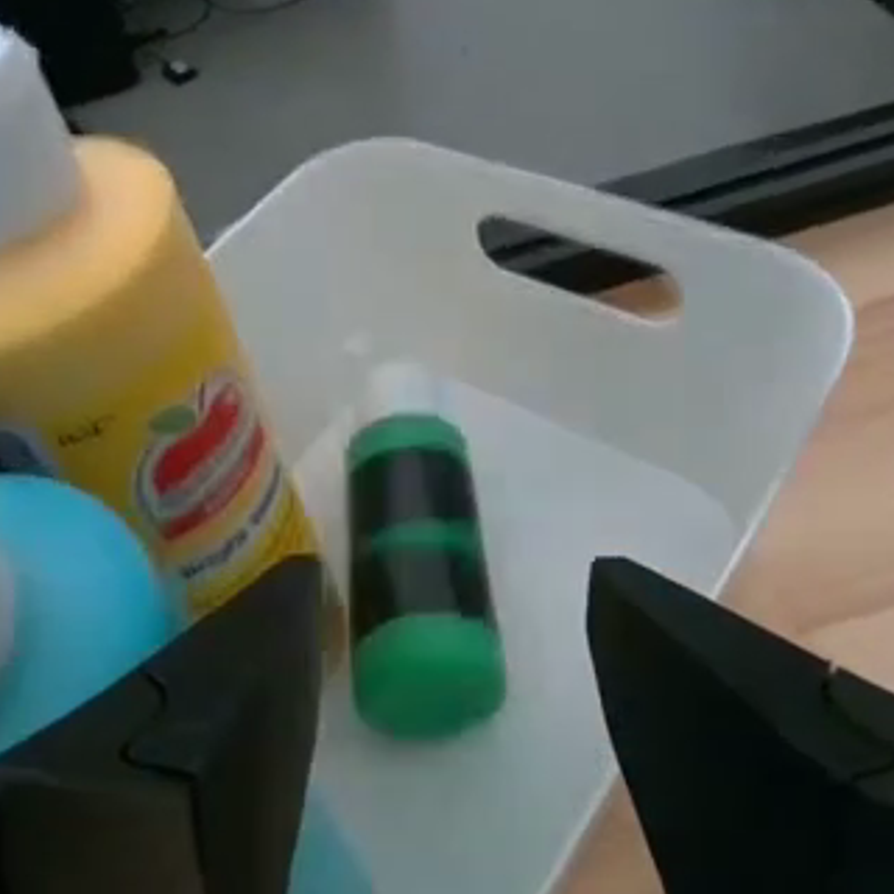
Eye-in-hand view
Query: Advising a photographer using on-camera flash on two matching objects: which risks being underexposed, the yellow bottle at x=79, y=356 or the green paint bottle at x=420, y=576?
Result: the green paint bottle
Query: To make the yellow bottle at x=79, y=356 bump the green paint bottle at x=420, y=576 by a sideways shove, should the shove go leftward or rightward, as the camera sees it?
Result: rightward
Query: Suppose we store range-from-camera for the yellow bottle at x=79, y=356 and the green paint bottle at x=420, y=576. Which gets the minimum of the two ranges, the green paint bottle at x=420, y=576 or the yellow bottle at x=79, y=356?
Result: the yellow bottle
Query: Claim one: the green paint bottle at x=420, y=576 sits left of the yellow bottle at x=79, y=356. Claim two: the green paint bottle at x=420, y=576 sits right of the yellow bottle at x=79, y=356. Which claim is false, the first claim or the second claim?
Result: the first claim
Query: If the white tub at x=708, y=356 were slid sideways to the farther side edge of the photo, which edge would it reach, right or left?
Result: left
